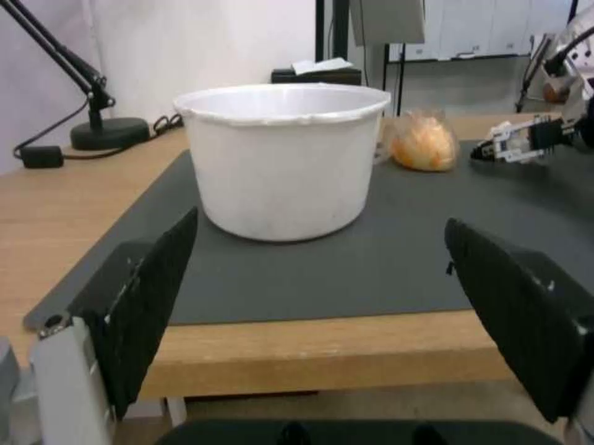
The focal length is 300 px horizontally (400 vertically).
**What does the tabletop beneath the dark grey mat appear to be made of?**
Light-coloured wood or wood laminate

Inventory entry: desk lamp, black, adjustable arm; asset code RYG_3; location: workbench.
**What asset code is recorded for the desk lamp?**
RYG_3

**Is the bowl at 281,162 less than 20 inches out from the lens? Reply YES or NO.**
YES

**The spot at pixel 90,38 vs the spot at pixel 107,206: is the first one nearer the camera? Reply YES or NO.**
NO

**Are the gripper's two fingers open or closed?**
The gripper's two fingers are open.

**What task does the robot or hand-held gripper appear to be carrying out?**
Approaching a white tub, possibly to grasp it

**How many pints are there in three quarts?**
There are six pints in three quarts.

